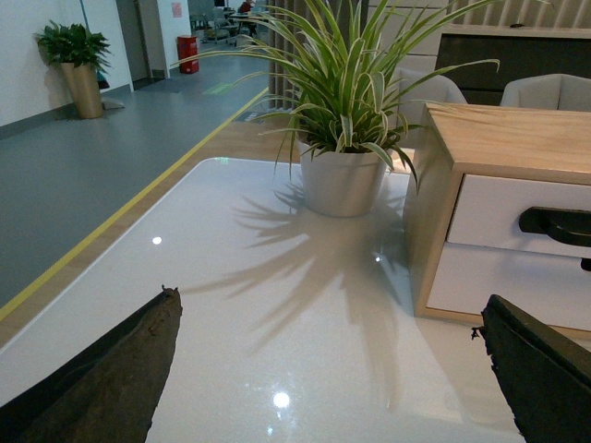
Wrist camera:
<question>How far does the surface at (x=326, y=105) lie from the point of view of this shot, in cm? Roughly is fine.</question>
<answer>59 centimeters</answer>
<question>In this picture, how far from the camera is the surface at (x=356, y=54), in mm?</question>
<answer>471 millimeters</answer>
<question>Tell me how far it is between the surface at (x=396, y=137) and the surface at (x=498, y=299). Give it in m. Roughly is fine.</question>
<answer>0.54 meters</answer>
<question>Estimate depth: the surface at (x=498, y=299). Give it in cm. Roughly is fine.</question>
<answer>9 centimeters</answer>
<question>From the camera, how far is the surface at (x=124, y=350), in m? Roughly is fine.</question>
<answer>0.07 meters</answer>
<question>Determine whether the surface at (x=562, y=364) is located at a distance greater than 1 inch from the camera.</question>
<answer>Yes</answer>
